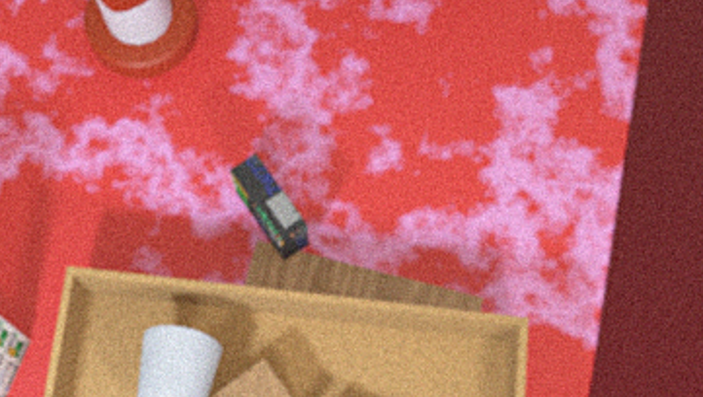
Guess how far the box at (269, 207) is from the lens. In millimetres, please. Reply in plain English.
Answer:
That's 1094 mm.
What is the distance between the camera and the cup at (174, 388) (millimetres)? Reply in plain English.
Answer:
That's 1015 mm.
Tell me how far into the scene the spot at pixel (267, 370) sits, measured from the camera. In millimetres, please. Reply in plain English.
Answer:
About 1071 mm from the camera.
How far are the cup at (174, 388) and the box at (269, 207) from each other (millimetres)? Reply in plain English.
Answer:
Approximately 185 mm.
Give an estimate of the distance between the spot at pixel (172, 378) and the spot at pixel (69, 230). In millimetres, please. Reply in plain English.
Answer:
Best guess: 223 mm.
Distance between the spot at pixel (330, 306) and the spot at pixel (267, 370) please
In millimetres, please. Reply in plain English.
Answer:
Just about 78 mm.
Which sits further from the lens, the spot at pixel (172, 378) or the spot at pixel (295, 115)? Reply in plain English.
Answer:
It's the spot at pixel (295, 115).
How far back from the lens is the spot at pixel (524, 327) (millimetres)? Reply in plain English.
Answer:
About 1060 mm from the camera.
